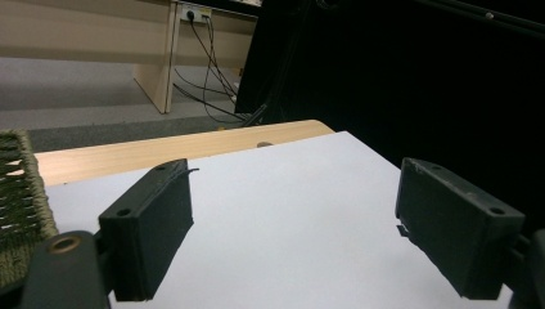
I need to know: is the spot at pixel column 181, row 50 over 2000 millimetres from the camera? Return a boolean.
False
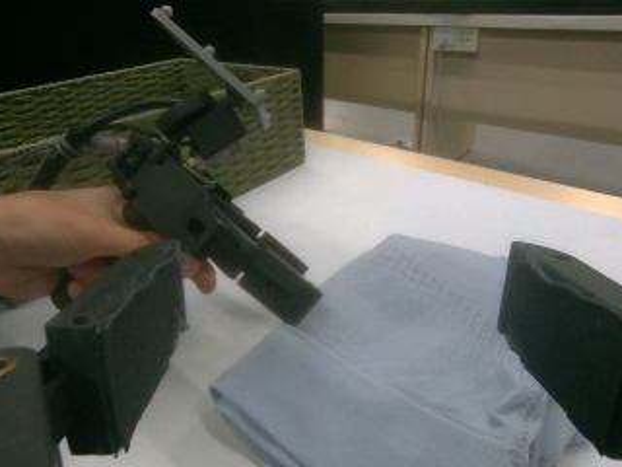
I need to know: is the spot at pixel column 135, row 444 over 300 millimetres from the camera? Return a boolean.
False
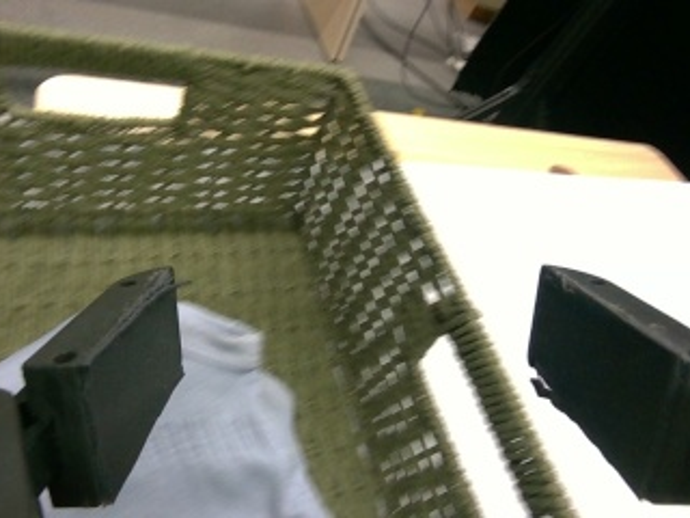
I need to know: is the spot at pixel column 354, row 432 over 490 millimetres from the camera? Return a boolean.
False
